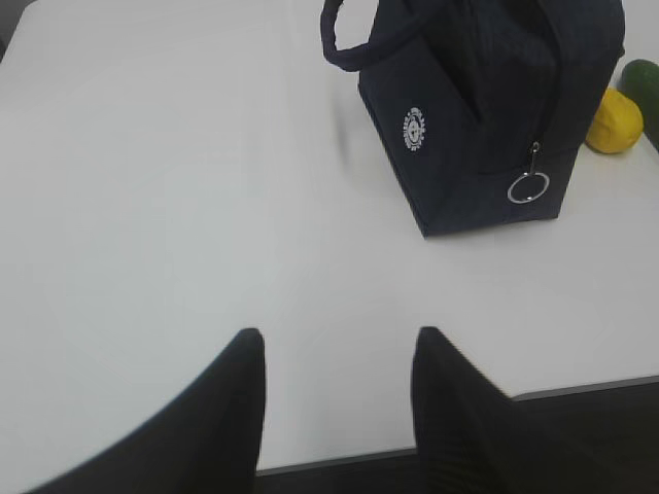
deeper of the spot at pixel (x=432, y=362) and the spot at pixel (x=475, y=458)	the spot at pixel (x=432, y=362)
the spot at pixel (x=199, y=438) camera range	74 mm
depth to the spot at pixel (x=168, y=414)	82 mm
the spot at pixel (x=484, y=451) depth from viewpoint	71 mm
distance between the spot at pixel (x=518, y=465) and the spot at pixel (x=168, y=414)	53 mm
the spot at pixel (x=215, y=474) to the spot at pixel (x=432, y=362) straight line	45 mm
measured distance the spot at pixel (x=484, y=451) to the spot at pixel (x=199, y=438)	41 mm
